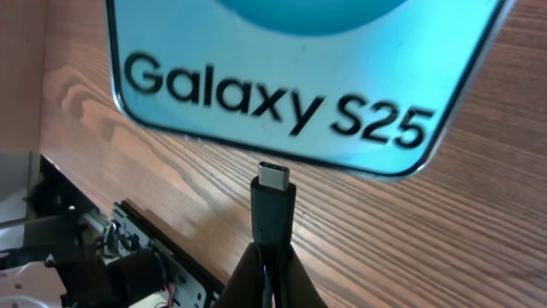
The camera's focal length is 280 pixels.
<question>If I'm looking through this camera, how far away is point <370, 259>? Answer in centimeters. Return JSON.</question>
<answer>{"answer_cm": 25.9}</answer>
<question>If I'm looking through this camera, how far away is point <61, 31>? Answer in centimeters. Return JSON.</question>
<answer>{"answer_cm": 57.6}</answer>
<question>If I'm looking through this camera, how far away is point <513, 39>? Answer in centimeters. Return JSON.</question>
<answer>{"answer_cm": 19.3}</answer>
<question>If I'm looking through this camera, how far away is point <512, 160>? Answer in centimeters. Return JSON.</question>
<answer>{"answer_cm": 19.7}</answer>
<question>If I'm looking through this camera, how far away is point <111, 156>? Answer in centimeters. Return JSON.</question>
<answer>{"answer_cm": 49.9}</answer>
<question>If I'm looking through this camera, how far away is point <164, 223>? Answer in centimeters. Return JSON.</question>
<answer>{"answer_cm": 42.9}</answer>
<question>Estimate depth: point <327, 217>. Answer in centimeters. Return JSON.</question>
<answer>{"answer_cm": 27.9}</answer>
<question>Report the point-to-point distance between point <513, 39> and point <61, 31>. Answer in centimeters. Return JSON.</question>
<answer>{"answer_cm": 74.1}</answer>
